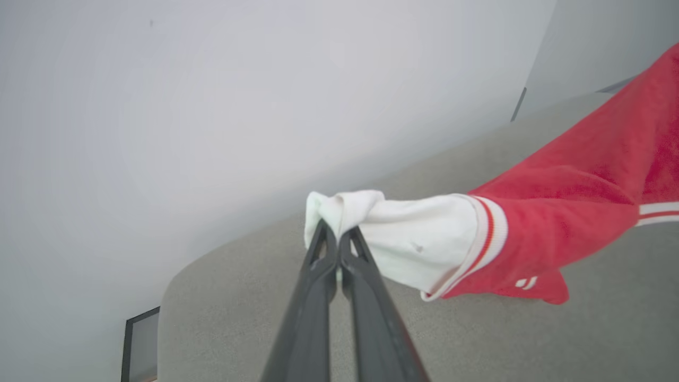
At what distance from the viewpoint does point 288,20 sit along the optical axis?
0.389 metres

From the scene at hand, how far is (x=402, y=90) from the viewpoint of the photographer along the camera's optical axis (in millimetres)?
555

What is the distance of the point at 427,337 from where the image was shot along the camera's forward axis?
1.116ft

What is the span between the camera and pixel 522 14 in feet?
1.705

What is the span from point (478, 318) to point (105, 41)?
0.626m

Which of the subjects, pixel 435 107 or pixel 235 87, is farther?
pixel 435 107

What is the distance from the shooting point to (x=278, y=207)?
66.4 centimetres

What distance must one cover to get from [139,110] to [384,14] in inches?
16.86

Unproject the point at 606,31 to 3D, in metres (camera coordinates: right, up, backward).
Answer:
(0.703, 0.405, -0.631)

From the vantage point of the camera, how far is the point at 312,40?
1.382ft

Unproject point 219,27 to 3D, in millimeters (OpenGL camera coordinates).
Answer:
(-168, 226, -367)

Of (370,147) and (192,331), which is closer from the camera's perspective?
(192,331)

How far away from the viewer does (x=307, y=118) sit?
52.4 cm

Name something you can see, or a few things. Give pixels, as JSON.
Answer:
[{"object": "dark-framed panel", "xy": [140, 341]}]

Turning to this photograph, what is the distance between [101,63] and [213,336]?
42.0 centimetres

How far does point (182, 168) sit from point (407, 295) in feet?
1.482

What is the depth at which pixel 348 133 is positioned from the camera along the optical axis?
58.5cm

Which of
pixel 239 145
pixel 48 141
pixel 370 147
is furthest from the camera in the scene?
pixel 370 147
